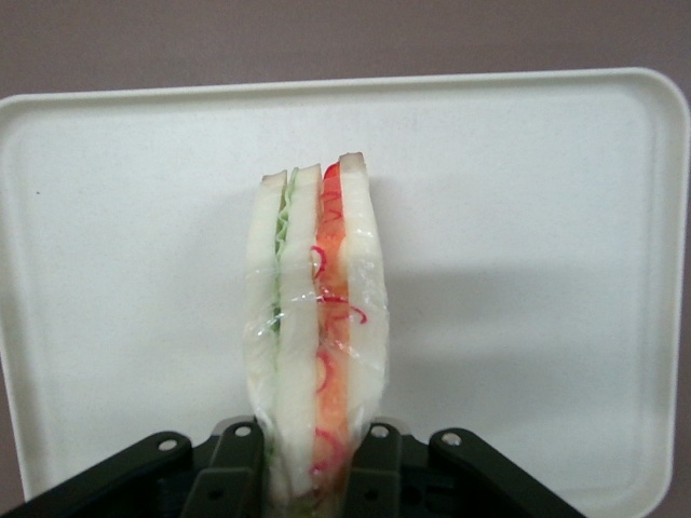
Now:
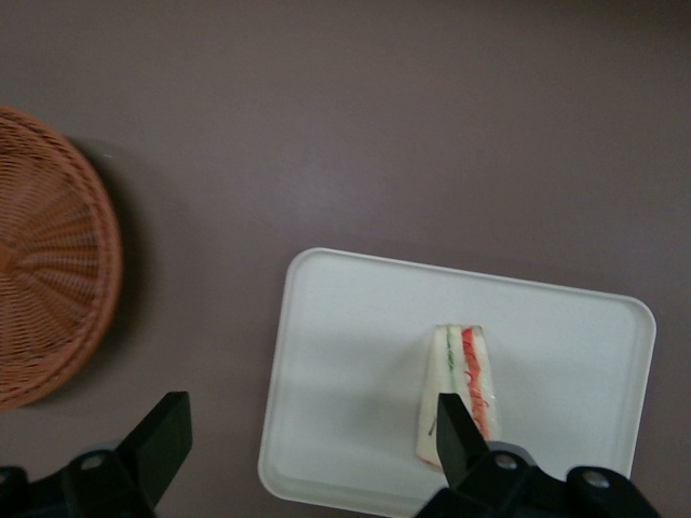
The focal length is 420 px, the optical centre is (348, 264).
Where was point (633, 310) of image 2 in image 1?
[642, 97]
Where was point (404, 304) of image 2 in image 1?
[214, 172]
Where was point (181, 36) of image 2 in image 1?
out of view
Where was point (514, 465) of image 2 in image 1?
on the gripper
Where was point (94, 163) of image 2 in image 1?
out of view
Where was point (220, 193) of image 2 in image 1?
out of view
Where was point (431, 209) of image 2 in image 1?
out of view
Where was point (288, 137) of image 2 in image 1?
out of view
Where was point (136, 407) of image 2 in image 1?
out of view
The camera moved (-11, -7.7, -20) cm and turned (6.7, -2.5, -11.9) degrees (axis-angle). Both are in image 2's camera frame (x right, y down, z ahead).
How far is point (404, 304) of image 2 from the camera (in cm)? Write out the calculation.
Same point in image 1: (214, 172)
Lens distortion: small
Without the rotation = (214, 172) rotated by (-6.7, 2.5, 11.9) degrees = (253, 200)
Shift in x = 253 - 404 = -151 px
Pixels from centre = 253 - 348 = -95 px
Depth = (focal length * move right - pixels from centre * move ahead) / shift = (420 * (-11) - (-95) * (-20)) / (-151) = (-4620 - 1900) / (-151) = -6520 / (-151) = 43.2 cm
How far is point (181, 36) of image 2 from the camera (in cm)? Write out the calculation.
Same point in image 1: out of view, so can't triangulate
Depth by eye ≈ 43.6 cm
